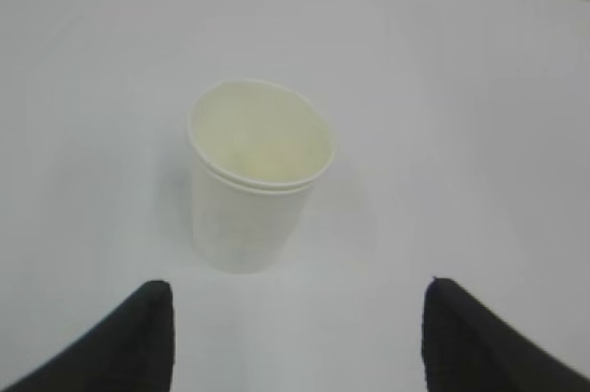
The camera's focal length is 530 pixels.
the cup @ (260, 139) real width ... 6.1 cm
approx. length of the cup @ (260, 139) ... 10.1 cm
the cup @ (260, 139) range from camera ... 29.6 cm
